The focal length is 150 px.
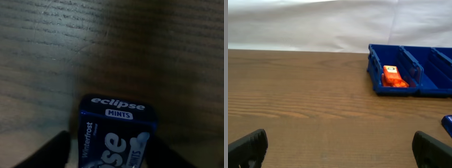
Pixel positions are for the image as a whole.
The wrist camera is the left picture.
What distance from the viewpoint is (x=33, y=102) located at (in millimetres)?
91

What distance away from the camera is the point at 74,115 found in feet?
0.31

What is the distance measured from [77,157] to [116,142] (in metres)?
0.04

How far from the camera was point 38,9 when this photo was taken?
76mm

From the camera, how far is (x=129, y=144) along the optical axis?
0.07m

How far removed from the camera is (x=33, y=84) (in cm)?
8.8

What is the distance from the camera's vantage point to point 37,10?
0.08 m

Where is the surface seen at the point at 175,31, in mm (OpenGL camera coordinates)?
(32, 27, -78)

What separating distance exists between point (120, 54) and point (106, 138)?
0.04 metres

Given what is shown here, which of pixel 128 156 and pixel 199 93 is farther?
pixel 199 93

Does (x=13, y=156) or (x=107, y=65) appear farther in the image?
(x=13, y=156)

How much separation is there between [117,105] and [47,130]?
5.2 cm

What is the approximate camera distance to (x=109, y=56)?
0.08m

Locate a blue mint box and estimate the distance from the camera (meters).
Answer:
(116, 135), 0.074 meters

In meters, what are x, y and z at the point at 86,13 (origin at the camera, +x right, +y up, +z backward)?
(-0.012, 0.035, -0.076)

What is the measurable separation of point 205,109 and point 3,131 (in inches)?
5.05

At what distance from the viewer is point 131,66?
0.08 meters
